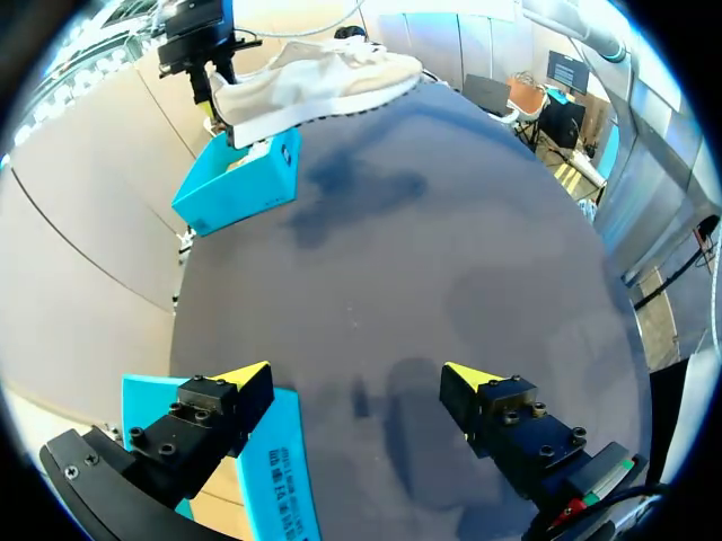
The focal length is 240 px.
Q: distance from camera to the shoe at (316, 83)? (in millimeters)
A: ~213 millimeters
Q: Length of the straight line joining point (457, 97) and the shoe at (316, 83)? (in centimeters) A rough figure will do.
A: ~79 centimeters
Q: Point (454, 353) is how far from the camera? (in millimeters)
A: ~297 millimeters
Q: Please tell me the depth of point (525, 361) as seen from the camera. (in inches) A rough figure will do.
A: ~10 inches
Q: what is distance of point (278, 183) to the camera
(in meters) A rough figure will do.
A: ~0.47 meters
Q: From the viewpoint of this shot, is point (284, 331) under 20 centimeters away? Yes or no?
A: No
